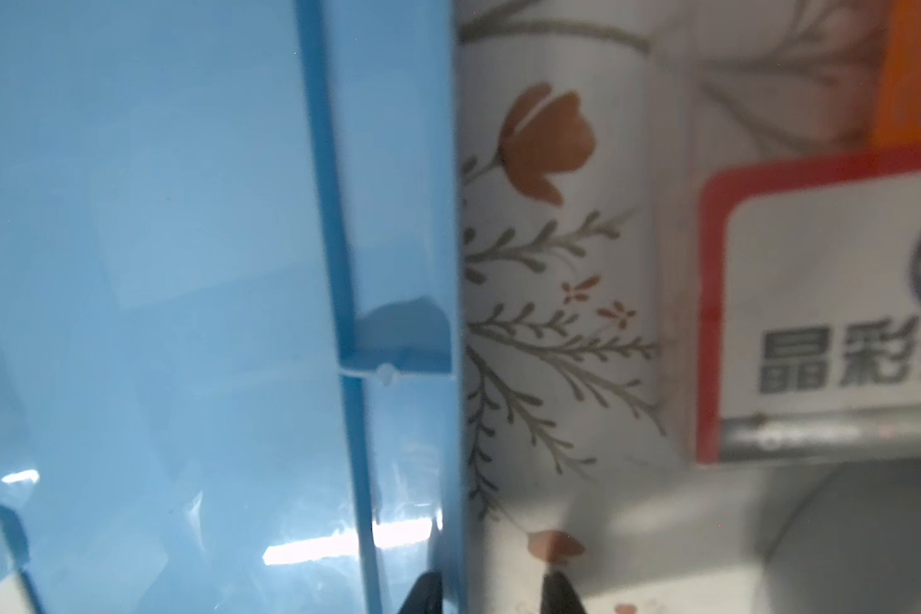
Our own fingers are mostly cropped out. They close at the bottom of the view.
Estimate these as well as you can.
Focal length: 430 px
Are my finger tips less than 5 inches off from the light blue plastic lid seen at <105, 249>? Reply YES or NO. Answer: YES
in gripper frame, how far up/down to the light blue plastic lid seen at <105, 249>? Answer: up by 2.7 inches
